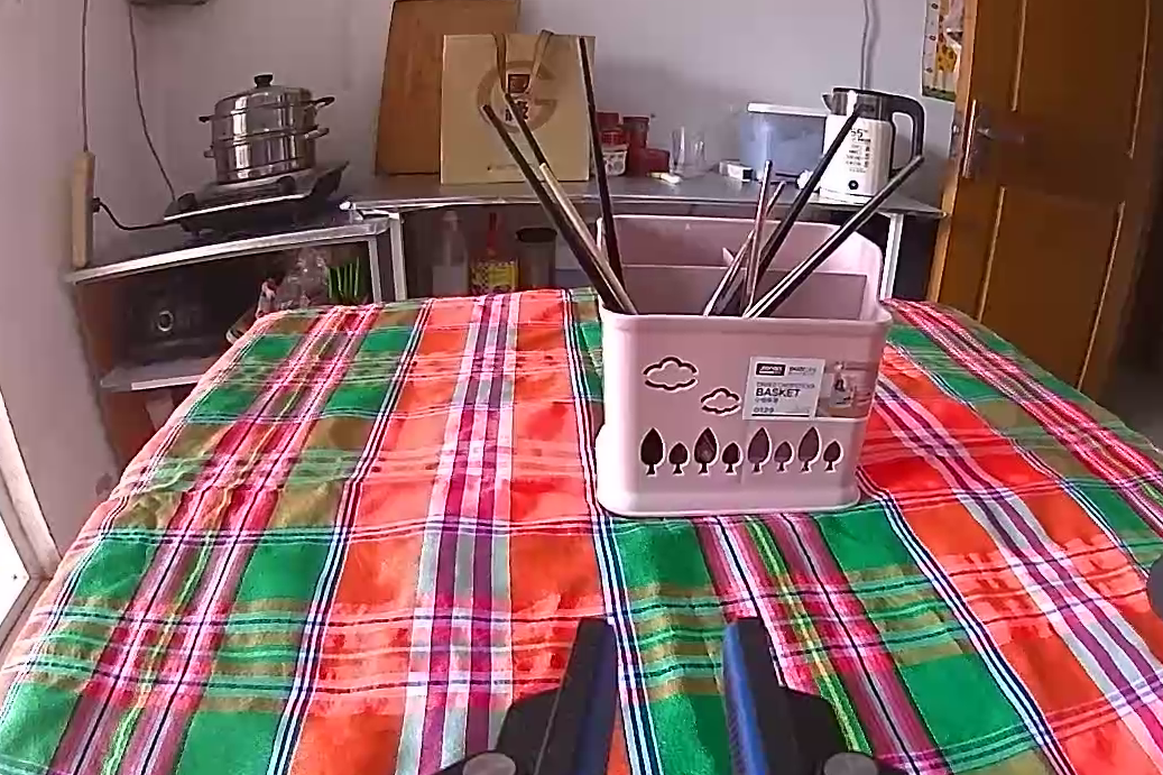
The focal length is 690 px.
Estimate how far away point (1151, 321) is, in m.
2.773
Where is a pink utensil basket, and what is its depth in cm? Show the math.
Pixel: (725, 417)
Opposite edges: (603, 363), (876, 375)
Size in pixels = √((876 - 603)² + (375 - 363)²) = 273 px
Real size ≈ 14.0 cm
Depth = focal length × real size / size in pixels = 690 × 14.0 / 273 = 35.4 cm
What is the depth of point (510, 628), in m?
0.285
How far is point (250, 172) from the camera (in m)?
1.114
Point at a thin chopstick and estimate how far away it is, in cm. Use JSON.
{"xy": [793, 280], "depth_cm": 34.6}
